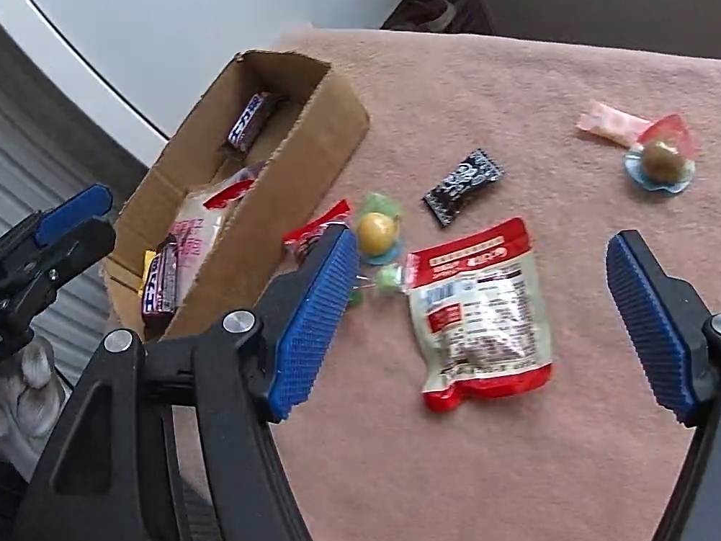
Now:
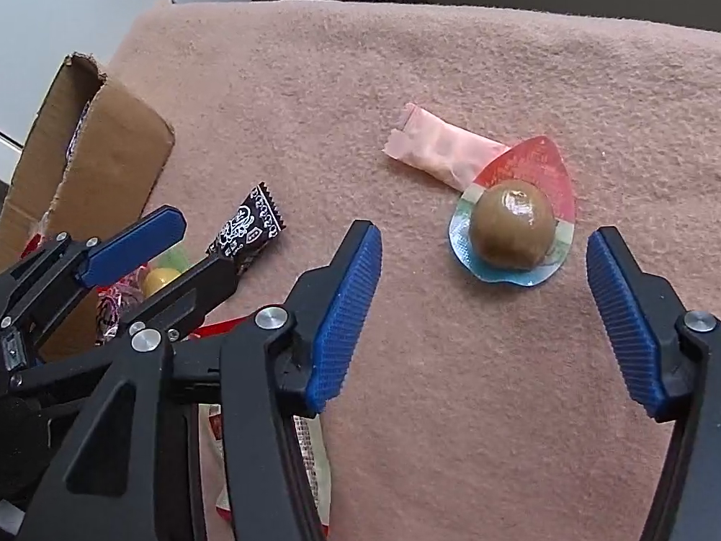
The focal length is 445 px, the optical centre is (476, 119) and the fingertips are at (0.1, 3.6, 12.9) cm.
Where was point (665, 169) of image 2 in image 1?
out of view
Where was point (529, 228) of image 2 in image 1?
[676, 157]
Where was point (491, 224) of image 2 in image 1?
[655, 157]
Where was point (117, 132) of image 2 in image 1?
[334, 110]
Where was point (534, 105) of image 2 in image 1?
[665, 102]
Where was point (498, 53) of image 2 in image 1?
[640, 74]
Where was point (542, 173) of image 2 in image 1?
[675, 135]
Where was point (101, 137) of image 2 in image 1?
[323, 112]
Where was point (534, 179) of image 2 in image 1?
[674, 136]
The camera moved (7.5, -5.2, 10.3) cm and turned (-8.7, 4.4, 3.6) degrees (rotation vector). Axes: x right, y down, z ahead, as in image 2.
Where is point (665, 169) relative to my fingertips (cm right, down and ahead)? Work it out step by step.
Same point in image 1: out of view, so can't triangulate
Estimated depth: about 13.2 cm
Right of the camera: about 6.0 cm
Down from the camera: about 1.6 cm
From the fingertips = (right, down, depth) - fingertips = (6.0, 1.6, 13.2) - (0.1, 3.6, 12.9) = (5.9, -2.0, 0.3) cm
If I closed now, would that point be between the fingertips? no
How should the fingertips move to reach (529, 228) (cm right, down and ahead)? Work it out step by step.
Same point in image 1: (676, 157)
Lens distortion: noticeable, but triangulation still works here
Without the rotation = (676, 157) rotated by (8.7, -4.4, -3.6) degrees = (636, 78)
Shift in y = 78 - 228 = -150 px
Pixels from centre = 78 - 119 = -41 px
Depth = (focal length * move down - pixels from centre * move ahead) / shift = (445 * (-5.2) - (-41) * 10.3) / (-150) = (-2314 - (-422.3)) / (-150) = -1891.7 / (-150) = 12.6 cm
Right of the camera: about 1.6 cm
Down from the camera: about 3.2 cm
From the fingertips = (right, down, depth) - fingertips = (1.6, 3.2, 12.6) - (0.1, 3.6, 12.9) = (1.5, -0.4, -0.3) cm
If I closed now, would that point be between the fingertips? yes
